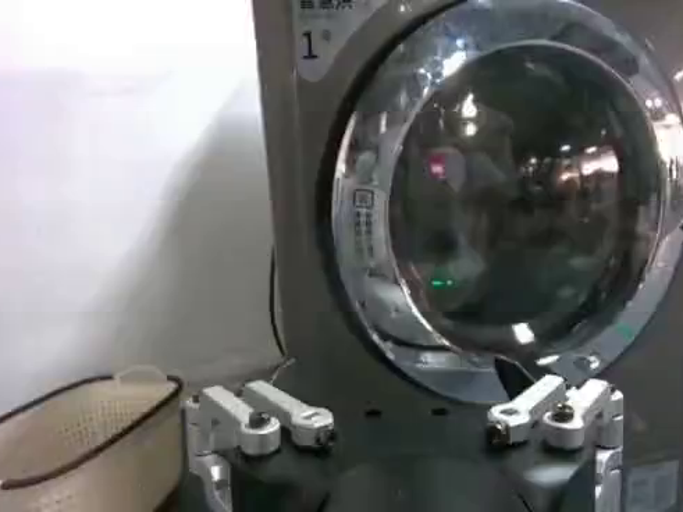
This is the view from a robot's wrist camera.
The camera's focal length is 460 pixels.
distance the dryer door at column 511, row 181 and the spot at column 586, row 220
Spell it out.

Thirteen centimetres.

Is it the case that the spot at column 15, row 457 is closer to the camera than the dryer door at column 511, row 181? Reply YES or NO.

NO.

What's the front-to-back distance from the spot at column 661, row 423 to the spot at column 75, row 248, relative to the camera? Spell it out.

Forty-nine centimetres.

How far off is the spot at column 564, row 188 from whoever took this picture? Spell it out.

Sixty-seven centimetres.

How far is the spot at column 598, row 263 from where the picture was taken? Spell it out.

Sixty-eight centimetres.

Which of the spot at column 586, row 220 and the spot at column 13, row 333 is at the front, depth-wise?

The spot at column 586, row 220.

Find the real distance, not the image one, between the spot at column 15, row 457 and the spot at column 661, row 423. Spell it out.

One hundred seventeen centimetres.

How far does the spot at column 75, row 248 sit from the spot at column 598, row 263? Spell it out.

One hundred twenty-one centimetres.

